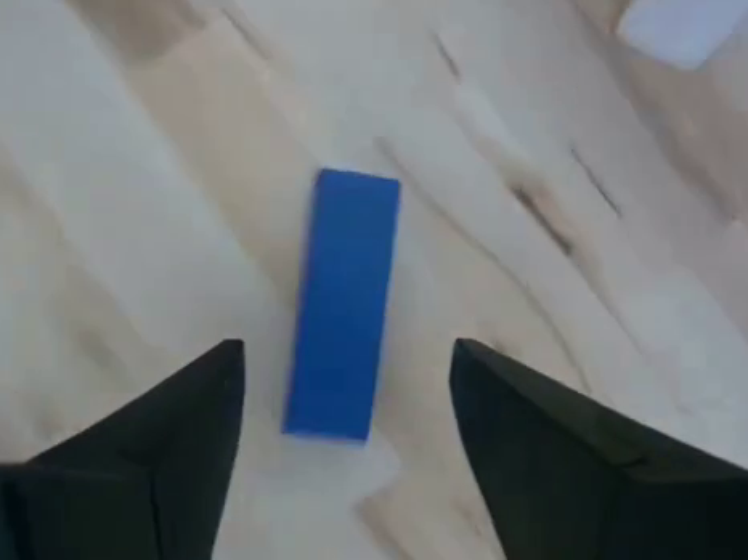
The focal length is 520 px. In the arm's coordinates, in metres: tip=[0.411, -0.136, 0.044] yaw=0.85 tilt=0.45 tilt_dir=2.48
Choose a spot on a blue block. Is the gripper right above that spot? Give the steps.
Blue block: pixel (347, 265)
Spot straight below the gripper: (342, 351)
Gap right in the picture: about 0.002 m
Gap up in the picture: about 0.025 m
Picture right, in the arm's axes = (cos(yaw), sin(yaw)) = (cos(0.85), sin(0.85)) = (0.660, 0.751)
Picture up, in the arm's axes = (-sin(yaw), cos(yaw)) = (-0.751, 0.660)
Move = gap right * picture right + gap up * picture up = 0.002 * (0.660, 0.751) + 0.025 * (-0.751, 0.660) = (-0.017, 0.018) m
Goal = tip + move = (0.411, -0.136) + (-0.017, 0.018) = (0.394, -0.118) m
Length of the move = sqrt((-0.017)^2 + 0.018^2) = 0.025 m
Lined up (within 0.02 m)? 0.025 >= 0.02, so no
